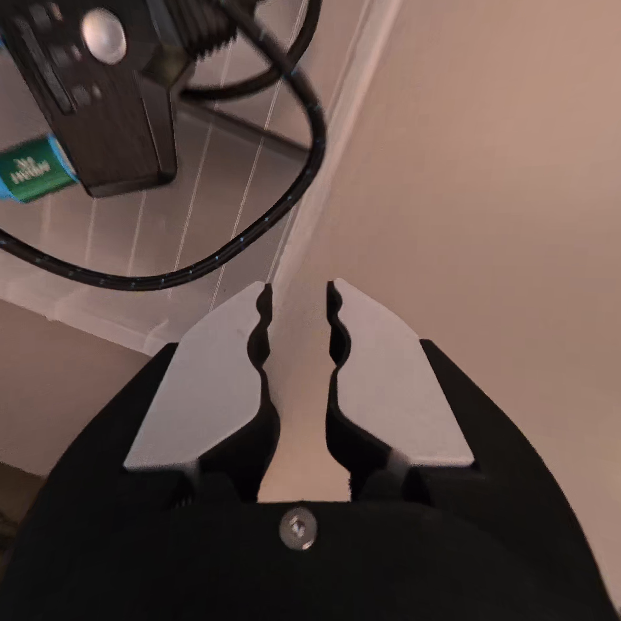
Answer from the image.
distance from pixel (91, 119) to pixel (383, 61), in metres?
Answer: 0.166
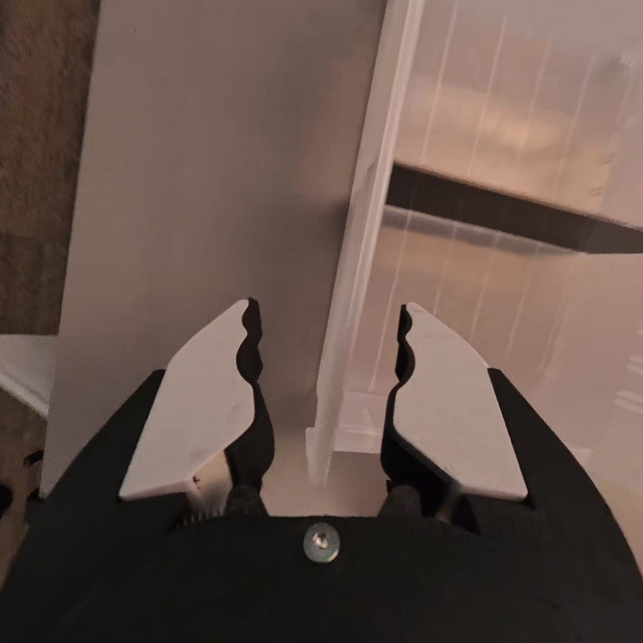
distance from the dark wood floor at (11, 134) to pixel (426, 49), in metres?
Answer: 1.012
